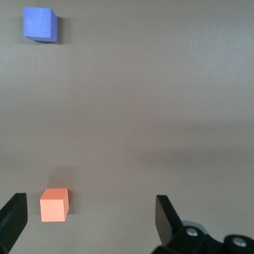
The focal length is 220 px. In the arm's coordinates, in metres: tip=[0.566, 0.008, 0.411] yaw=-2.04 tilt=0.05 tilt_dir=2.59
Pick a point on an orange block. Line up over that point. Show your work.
Orange block: pixel (54, 204)
Spot straight below the gripper: (102, 116)
Error right in the picture ≈ -0.126 m
Error up in the picture ≈ -0.216 m
Picture right, in the arm's axes = (cos(yaw), sin(yaw)) = (cos(-2.04), sin(-2.04)) = (-0.452, -0.892)
Picture up, in the arm's axes = (-sin(yaw), cos(yaw)) = (0.892, -0.452)
Move = error right * picture right + error up * picture up = -0.126 * (-0.452, -0.892) + (-0.216) * (0.892, -0.452) = (-0.136, 0.210) m
Target = tip + move = (0.566, 0.008) + (-0.136, 0.210) = (0.430, 0.218) m
Distance to move = sqrt((-0.136)^2 + 0.210^2) = 0.250 m
Already lined up (within 0.02 m)? 0.250 >= 0.02, so no
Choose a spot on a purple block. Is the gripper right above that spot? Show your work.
Purple block: pixel (40, 25)
Spot straight below the gripper: (102, 116)
Error right in the picture ≈ -0.130 m
Error up in the picture ≈ 0.211 m
Picture right, in the arm's axes = (cos(yaw), sin(yaw)) = (cos(-2.04), sin(-2.04)) = (-0.452, -0.892)
Picture up, in the arm's axes = (-sin(yaw), cos(yaw)) = (0.892, -0.452)
Move = error right * picture right + error up * picture up = -0.130 * (-0.452, -0.892) + 0.211 * (0.892, -0.452) = (0.247, 0.021) m
Target = tip + move = (0.566, 0.008) + (0.247, 0.021) = (0.813, 0.029) m
Distance to move = sqrt(0.247^2 + 0.021^2) = 0.248 m
Lined up (within 0.02 m)? 0.248 >= 0.02, so no
